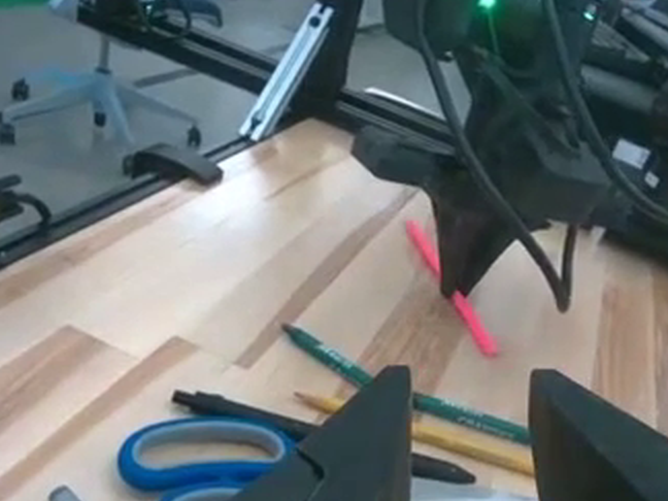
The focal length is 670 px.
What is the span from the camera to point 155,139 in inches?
99.42

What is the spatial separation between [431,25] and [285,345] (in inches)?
7.25

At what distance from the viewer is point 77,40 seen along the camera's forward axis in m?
3.184

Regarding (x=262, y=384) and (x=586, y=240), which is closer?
(x=262, y=384)

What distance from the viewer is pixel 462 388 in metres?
0.374

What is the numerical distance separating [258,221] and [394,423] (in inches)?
16.05

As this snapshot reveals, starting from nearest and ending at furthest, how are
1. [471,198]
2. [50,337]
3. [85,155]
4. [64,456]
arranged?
[64,456]
[50,337]
[471,198]
[85,155]

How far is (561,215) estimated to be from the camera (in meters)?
0.366

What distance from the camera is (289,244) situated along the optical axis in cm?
46.8

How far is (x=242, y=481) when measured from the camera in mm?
278

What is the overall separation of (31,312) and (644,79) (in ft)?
1.782

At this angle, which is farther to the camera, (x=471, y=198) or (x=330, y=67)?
(x=330, y=67)

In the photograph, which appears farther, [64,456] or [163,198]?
[163,198]

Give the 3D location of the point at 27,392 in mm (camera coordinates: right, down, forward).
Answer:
(-131, 62, 302)

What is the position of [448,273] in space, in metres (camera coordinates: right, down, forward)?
(0.077, 0.015, 0.443)

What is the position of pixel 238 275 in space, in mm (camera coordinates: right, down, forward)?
(-57, 16, 420)

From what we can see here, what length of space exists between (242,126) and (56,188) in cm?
166.9

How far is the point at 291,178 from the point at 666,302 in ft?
1.089

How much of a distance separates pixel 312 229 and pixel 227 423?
218 millimetres

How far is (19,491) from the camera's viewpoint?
0.259 m

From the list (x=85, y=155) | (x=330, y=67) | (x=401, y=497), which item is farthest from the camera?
(x=85, y=155)

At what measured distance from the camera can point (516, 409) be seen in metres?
0.370

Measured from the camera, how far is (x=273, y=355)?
14.23 inches
